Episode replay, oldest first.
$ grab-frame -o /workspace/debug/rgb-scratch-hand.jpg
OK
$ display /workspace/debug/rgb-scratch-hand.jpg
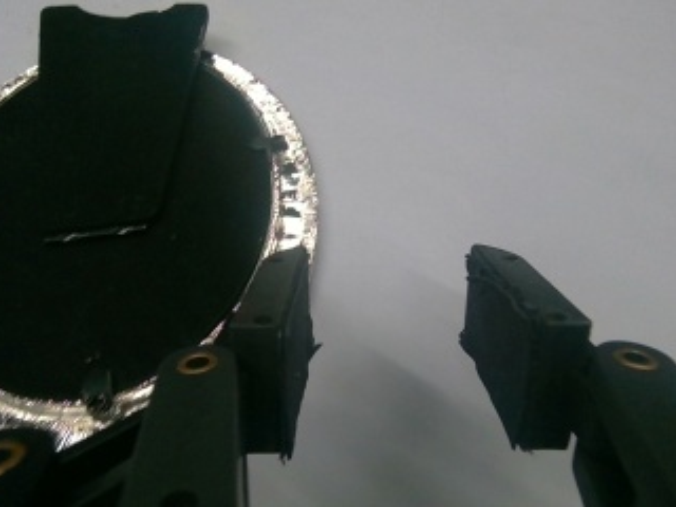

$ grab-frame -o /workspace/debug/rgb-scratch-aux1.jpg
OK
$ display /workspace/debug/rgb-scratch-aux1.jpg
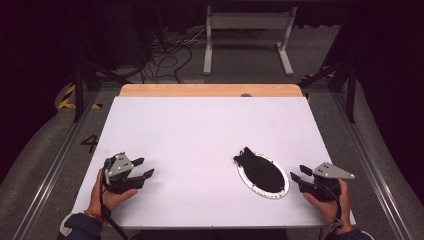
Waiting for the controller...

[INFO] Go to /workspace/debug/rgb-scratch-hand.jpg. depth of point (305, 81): 8.0 inches
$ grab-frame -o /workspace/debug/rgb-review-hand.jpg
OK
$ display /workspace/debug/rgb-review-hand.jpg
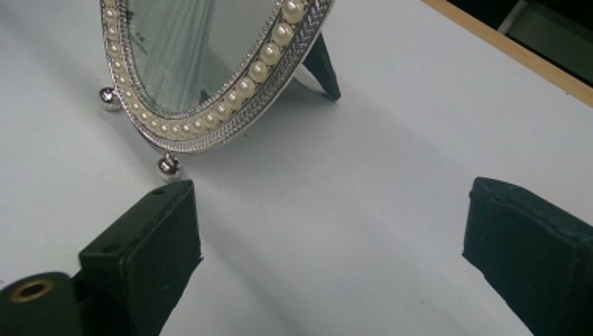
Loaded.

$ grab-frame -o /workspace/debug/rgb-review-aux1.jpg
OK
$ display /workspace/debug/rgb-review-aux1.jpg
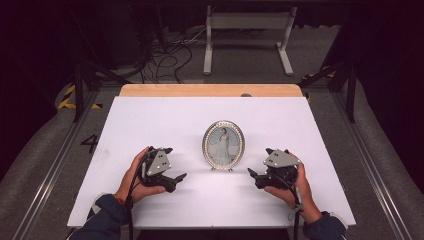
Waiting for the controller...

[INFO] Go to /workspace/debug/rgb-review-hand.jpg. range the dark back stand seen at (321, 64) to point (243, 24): 3.1 inches
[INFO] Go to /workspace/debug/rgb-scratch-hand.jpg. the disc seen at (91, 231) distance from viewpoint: 6.0 inches
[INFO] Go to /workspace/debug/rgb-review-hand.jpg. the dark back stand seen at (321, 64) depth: 7.8 inches
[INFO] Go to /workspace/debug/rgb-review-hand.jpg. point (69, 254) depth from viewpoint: 5.4 inches
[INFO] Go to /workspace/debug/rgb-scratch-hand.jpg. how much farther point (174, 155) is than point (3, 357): 1.6 inches
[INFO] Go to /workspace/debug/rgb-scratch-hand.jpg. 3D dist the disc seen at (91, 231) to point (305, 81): 4.3 inches
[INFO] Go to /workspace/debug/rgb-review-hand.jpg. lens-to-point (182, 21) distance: 5.7 inches
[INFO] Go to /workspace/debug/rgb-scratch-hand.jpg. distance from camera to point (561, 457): 4.4 inches
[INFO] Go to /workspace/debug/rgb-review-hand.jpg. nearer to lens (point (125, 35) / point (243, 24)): point (243, 24)
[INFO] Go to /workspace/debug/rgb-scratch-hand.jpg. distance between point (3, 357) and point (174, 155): 3.4 inches
